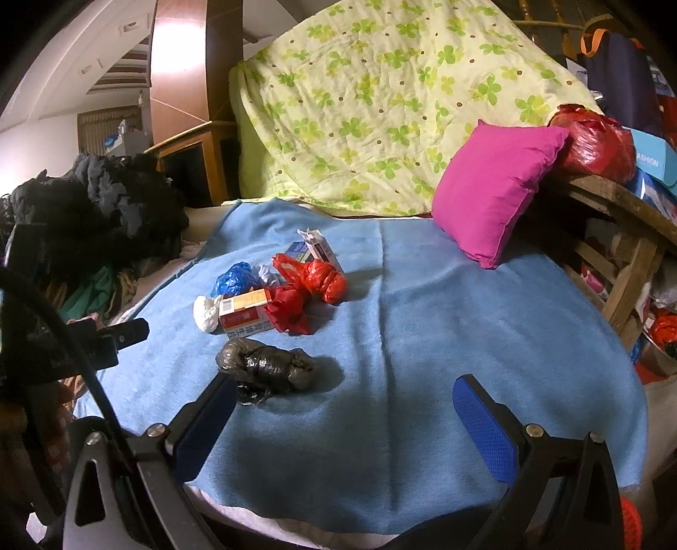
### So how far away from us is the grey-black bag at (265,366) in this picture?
25.2 centimetres

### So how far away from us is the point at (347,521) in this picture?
15.4 centimetres

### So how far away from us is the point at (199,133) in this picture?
81.1 centimetres

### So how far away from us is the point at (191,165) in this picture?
90.3 centimetres

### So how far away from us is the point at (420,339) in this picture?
32.5 centimetres

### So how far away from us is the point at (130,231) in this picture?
51.7 centimetres

